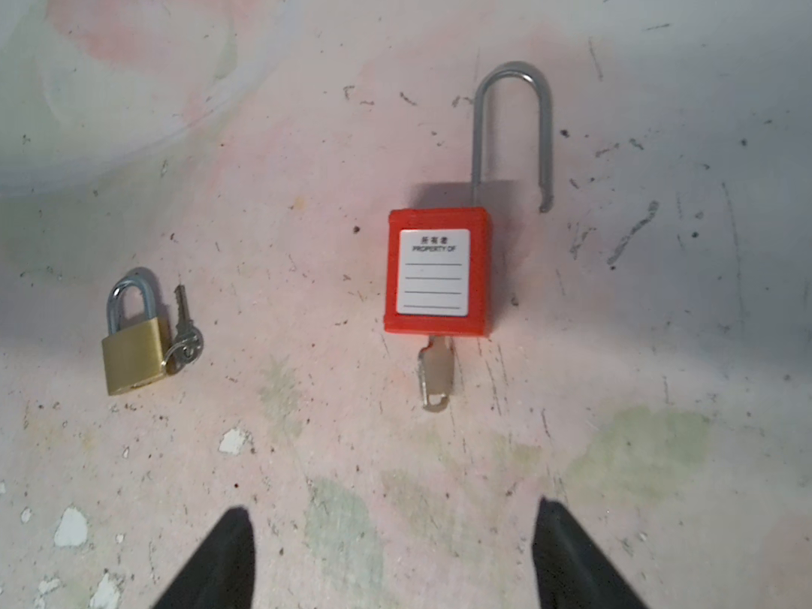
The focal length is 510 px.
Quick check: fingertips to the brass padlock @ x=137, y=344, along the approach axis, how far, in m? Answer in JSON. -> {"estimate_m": 0.138}
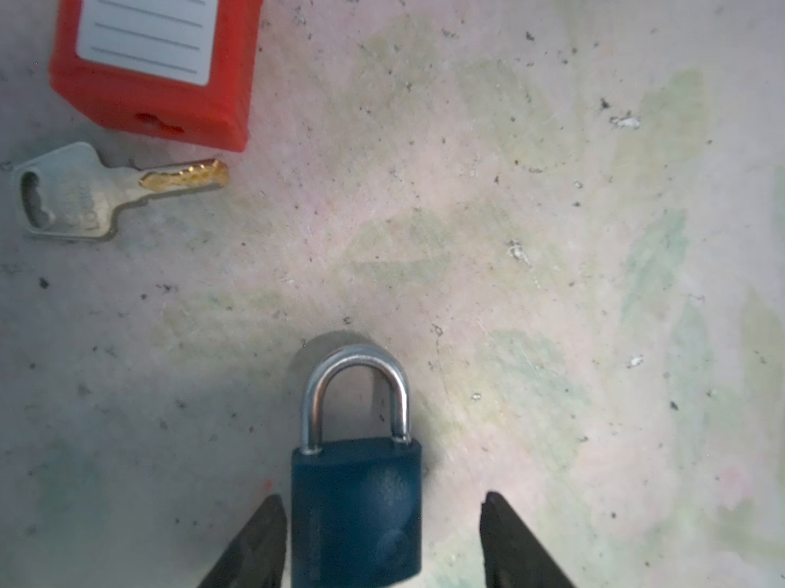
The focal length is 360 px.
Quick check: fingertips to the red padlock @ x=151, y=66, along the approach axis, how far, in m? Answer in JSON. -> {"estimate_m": 0.035}
